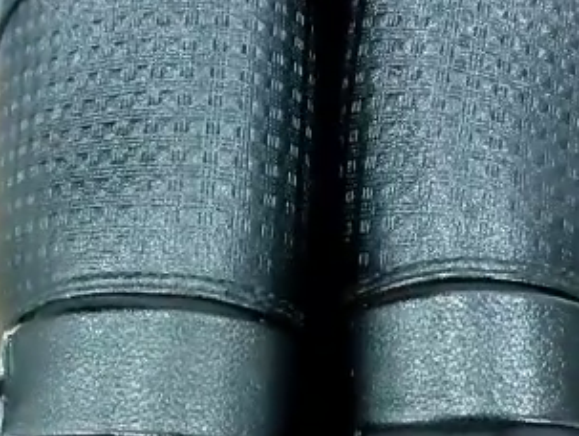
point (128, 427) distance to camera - 100 millimetres
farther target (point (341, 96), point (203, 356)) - Point (341, 96)
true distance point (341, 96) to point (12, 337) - 79 millimetres
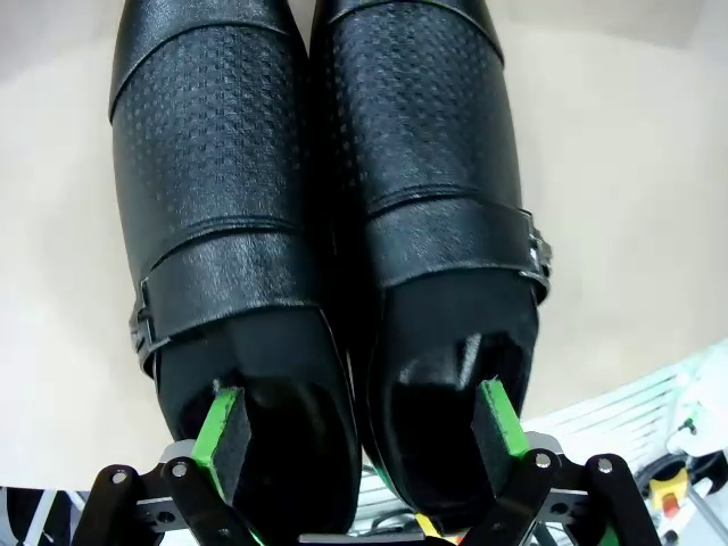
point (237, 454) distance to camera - 103 millimetres
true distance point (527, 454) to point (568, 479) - 14 millimetres
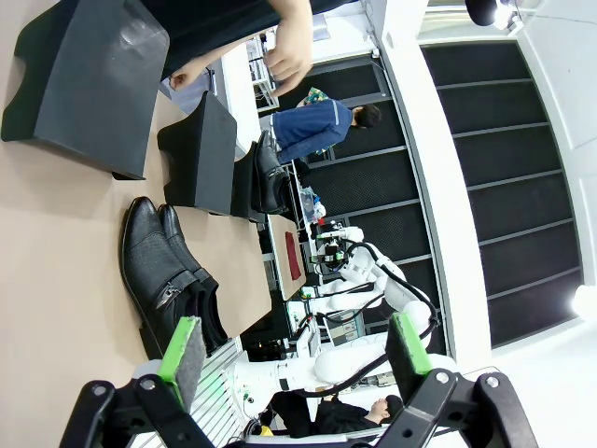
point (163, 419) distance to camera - 86 millimetres
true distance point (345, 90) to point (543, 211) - 3868 millimetres
